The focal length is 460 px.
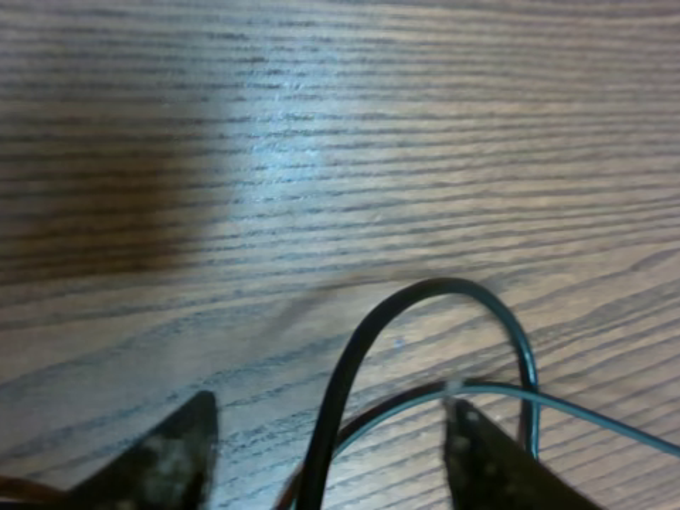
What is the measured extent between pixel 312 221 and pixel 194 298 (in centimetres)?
4.0

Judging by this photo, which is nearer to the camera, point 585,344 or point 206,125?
point 206,125

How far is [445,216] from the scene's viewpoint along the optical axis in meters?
0.148

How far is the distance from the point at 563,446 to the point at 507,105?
5.25 inches

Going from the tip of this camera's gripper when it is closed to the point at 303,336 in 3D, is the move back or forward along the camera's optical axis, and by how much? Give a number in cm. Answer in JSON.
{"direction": "forward", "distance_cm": 4.5}

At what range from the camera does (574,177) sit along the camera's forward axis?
160mm

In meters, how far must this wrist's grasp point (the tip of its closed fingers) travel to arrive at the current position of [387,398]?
0.062

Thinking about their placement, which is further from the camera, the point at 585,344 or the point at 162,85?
the point at 585,344

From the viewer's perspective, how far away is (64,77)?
0.362ft

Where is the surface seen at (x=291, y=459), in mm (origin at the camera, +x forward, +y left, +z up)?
(147, 16, -65)

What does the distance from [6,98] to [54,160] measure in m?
0.017

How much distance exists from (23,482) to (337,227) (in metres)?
0.112

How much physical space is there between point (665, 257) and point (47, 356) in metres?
0.215

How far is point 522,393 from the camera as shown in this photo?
16.1 cm

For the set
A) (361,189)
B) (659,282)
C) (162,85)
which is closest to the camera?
(162,85)

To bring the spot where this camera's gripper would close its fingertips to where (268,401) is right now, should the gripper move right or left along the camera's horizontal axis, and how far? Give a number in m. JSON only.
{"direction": "left", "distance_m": 0.021}

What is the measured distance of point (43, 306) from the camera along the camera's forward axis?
0.118 m

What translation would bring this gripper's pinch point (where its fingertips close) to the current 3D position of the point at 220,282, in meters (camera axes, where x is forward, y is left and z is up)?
(0.035, 0.033, 0.026)

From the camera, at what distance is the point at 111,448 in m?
0.129

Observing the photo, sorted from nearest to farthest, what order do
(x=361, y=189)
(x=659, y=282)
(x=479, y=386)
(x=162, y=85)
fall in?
(x=162, y=85) → (x=361, y=189) → (x=479, y=386) → (x=659, y=282)

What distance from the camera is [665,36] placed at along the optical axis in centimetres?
16.1

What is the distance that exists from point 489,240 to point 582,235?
0.039m

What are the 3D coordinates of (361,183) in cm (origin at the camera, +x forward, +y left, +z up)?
(13.8, -0.7, 2.1)

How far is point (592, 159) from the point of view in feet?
0.528

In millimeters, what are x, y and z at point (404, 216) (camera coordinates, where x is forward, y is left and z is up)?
(143, -20, 12)

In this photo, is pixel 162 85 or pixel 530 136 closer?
pixel 162 85

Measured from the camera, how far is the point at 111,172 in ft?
0.384
